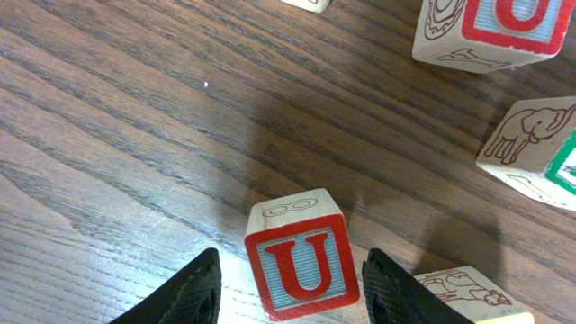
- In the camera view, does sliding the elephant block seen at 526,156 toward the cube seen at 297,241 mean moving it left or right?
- Left
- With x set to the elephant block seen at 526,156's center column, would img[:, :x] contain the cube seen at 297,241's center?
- Yes
